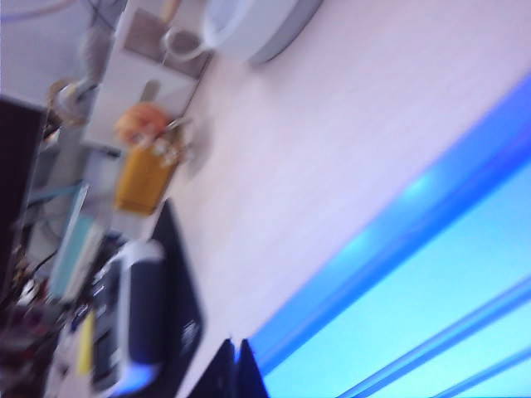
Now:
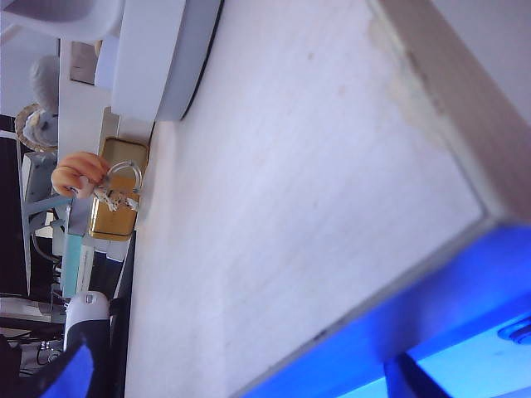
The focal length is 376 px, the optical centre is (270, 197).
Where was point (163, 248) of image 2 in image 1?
[269, 153]
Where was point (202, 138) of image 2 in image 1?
[337, 37]
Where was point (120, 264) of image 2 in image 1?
hidden
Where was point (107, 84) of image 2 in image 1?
[224, 14]
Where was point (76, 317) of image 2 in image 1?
[138, 254]
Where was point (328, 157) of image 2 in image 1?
out of view
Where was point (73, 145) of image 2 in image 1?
[106, 118]
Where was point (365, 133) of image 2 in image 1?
out of view
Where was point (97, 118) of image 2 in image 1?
[137, 92]
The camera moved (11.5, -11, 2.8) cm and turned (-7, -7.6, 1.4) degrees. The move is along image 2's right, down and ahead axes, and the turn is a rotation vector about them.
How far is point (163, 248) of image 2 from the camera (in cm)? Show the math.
Same point in image 1: (269, 153)
Lens distortion: small
With the camera's turn undone = (269, 153) rotated by (7, 7.6, -1.4) degrees = (318, 104)
Parallax in x = 318 - 163 = 155 px
Pixels from centre = 318 - 270 = 48 px
Depth = (focal length * move right - pixels from centre * move ahead) / parallax = (376 * 11.5 - 48 * 2.8) / 155 = (4324 - 134.4) / 155 = 4189.6 / 155 = 27.0 cm
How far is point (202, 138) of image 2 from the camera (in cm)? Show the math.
Same point in image 1: (337, 37)
Lens distortion: small
With the camera's turn undone = (337, 37) rotated by (7, 7.6, -1.4) degrees = (391, -30)
Parallax in x = 391 - 202 = 189 px
Pixels from centre = 391 - 270 = 121 px
Depth = (focal length * move right - pixels from centre * move ahead) / parallax = (376 * 11.5 - 121 * 2.8) / 189 = (4324 - 338.8) / 189 = 3985.2 / 189 = 21.1 cm
